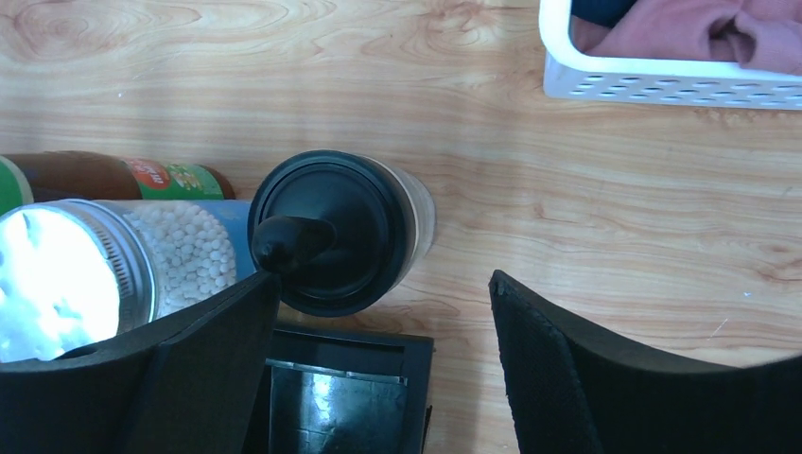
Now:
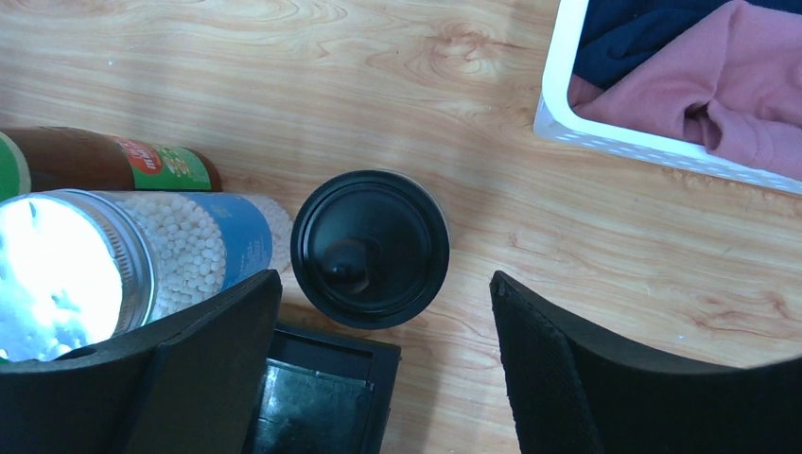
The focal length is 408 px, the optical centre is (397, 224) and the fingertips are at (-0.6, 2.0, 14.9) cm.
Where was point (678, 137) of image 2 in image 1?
[705, 59]
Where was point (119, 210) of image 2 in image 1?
[117, 216]
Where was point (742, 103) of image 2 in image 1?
[777, 11]
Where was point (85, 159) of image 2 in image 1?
[89, 176]
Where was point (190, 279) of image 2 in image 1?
[202, 284]
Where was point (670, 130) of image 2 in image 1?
[694, 54]
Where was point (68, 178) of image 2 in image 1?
[73, 194]
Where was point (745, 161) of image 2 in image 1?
[790, 67]
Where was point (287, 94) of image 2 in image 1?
[287, 96]
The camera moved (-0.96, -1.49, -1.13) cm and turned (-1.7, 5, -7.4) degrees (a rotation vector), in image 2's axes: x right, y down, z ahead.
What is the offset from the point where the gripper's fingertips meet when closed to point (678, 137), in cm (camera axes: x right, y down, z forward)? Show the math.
Same point in image 1: (705, 59)
Lens distortion: small
Without the rotation = (705, 59) rotated by (1.7, -5, 7.4) degrees = (673, 92)
Parallax in y = 92 - 137 = -45 px
Pixels from centre = 92 - 224 = -132 px
Depth = (focal length * move down - pixels from centre * move ahead) / parallax = (408 * (-1.49) - (-132) * (-1.13)) / (-45) = (-607.92 - 149.16) / (-45) = -757.08 / (-45) = 16.8 cm
Right of the camera = (x - centre x) * depth / focal length = (678 - 397) * 16.8 / 408 = 11.6 cm
Down from the camera = (y - centre y) * depth / focal length = (137 - 224) * 16.8 / 408 = -3.6 cm
From the fingertips = (right, down, depth) - fingertips = (11.6, -3.6, 16.8) - (-0.6, 2.0, 14.9) = (12.2, -5.6, 1.9) cm
If I closed now, would that point be between the fingertips? no
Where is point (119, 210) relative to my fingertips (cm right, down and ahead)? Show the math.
Same point in image 1: (117, 216)
Lens distortion: small
Without the rotation = (117, 216) rotated by (1.7, -5, 7.4) degrees = (65, 162)
Parallax in x = 65 - 119 = -54 px
Pixels from centre = 65 - 397 = -332 px
Depth = (focal length * move right - pixels from centre * move ahead) / parallax = (408 * (-0.96) - (-332) * (-1.13)) / (-54) = (-391.68 - 375.16) / (-54) = -766.84 / (-54) = 14.2 cm
Right of the camera = (x - centre x) * depth / focal length = (119 - 397) * 14.2 / 408 = -9.7 cm
Down from the camera = (y - centre y) * depth / focal length = (210 - 224) * 14.2 / 408 = -0.5 cm
From the fingertips = (right, down, depth) - fingertips = (-9.7, -0.5, 14.2) - (-0.6, 2.0, 14.9) = (-9.1, -2.5, -0.7) cm
If I closed now, would that point be between the fingertips? no
